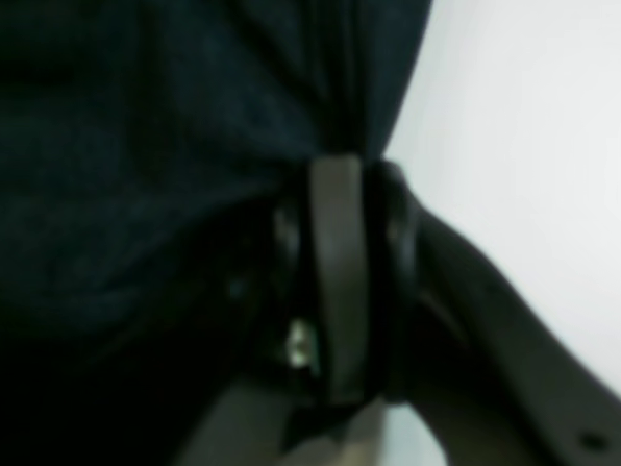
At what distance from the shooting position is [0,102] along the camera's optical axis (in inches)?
4.69

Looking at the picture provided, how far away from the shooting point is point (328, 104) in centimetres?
11.4

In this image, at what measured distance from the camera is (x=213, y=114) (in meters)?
0.11

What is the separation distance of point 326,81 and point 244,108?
0.67 inches

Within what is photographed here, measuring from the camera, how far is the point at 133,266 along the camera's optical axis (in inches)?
4.41

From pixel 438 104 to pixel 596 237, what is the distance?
0.04 m

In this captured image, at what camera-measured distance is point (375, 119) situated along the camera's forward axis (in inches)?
4.33

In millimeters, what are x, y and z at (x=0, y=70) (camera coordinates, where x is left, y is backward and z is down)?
(61, -120, -32)

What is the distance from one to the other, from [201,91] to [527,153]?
6.7 centimetres

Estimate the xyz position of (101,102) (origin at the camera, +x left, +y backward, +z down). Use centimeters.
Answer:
(4.1, -11.8, -2.6)

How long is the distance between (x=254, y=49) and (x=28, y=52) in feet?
0.15

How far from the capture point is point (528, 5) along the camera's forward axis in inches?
4.51

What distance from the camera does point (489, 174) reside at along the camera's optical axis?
0.11m

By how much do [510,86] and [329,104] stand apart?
0.04m

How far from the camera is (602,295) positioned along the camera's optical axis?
111 mm

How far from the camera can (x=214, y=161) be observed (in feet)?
0.37

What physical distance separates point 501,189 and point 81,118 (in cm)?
8.5

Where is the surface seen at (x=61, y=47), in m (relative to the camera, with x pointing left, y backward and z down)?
(0.049, -0.119, -0.037)
